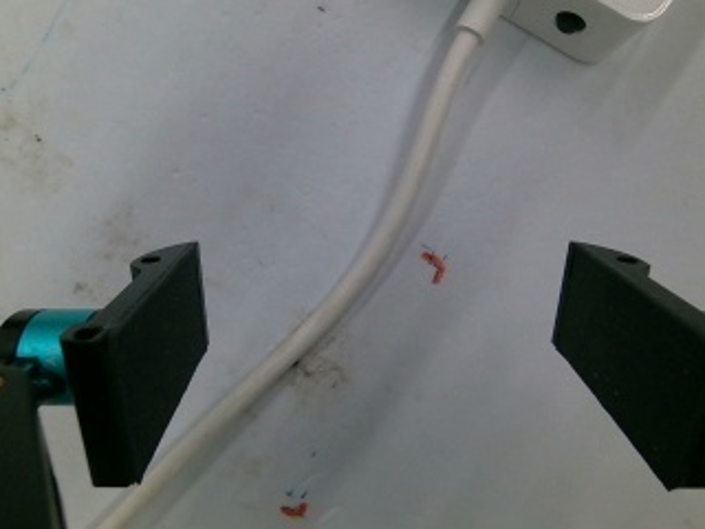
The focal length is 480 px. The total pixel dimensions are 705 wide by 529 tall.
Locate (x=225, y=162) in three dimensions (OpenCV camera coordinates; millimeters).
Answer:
(-43, -34, 159)

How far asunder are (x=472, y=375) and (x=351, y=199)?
7.2 centimetres

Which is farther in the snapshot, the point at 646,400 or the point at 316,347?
the point at 316,347

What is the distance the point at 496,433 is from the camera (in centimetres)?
16.4

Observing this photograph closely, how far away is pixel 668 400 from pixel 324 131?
0.400 feet

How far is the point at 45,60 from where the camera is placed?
6.20 inches

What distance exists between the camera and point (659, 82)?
161mm

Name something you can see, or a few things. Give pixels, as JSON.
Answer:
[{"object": "cord", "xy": [391, 236]}]

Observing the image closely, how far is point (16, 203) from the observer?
0.521ft

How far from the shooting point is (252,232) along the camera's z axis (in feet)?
0.53

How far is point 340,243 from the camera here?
161 millimetres

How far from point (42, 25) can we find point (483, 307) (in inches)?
6.94

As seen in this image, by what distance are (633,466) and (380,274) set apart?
0.358ft

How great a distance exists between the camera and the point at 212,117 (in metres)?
0.16

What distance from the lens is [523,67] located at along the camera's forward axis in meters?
0.16

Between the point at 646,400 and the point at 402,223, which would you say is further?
the point at 402,223

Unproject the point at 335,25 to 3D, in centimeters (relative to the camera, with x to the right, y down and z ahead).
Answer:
(-0.6, -8.0, 15.9)
